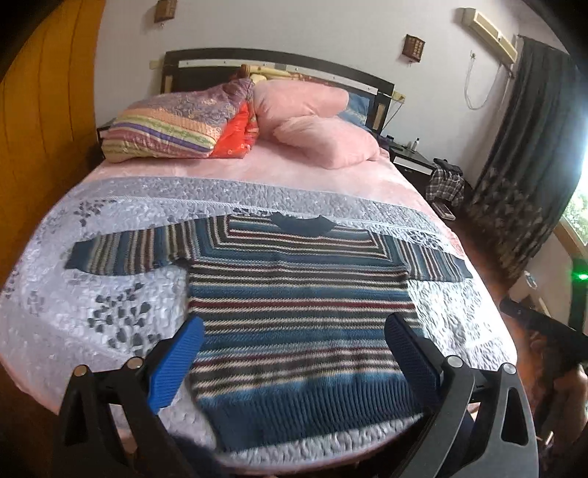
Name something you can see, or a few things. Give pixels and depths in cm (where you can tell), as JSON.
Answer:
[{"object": "striped sweater", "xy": [294, 294], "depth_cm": 47.5}, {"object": "bed", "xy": [66, 228]}]

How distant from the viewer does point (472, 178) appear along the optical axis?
205.9cm

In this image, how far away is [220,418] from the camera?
0.273 m

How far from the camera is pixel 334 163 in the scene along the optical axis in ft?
3.198

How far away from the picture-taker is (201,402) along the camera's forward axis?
284 mm

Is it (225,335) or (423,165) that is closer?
(225,335)

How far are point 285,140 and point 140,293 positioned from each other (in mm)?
963

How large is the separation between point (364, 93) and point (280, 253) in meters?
1.788

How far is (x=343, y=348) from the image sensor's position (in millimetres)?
396

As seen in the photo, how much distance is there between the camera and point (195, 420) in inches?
10.12

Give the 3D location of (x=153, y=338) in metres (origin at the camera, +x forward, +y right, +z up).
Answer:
(0.345, -0.270, -0.170)

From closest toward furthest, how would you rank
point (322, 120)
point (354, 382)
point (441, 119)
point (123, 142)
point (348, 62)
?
point (354, 382) → point (123, 142) → point (322, 120) → point (348, 62) → point (441, 119)

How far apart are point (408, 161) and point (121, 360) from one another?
2173 mm

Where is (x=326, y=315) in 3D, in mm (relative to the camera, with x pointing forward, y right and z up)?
(445, 65, -136)

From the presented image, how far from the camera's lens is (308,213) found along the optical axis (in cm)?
72.0

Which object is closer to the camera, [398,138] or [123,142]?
[123,142]

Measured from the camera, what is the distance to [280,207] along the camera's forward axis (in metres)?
0.715

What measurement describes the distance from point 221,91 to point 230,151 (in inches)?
13.66
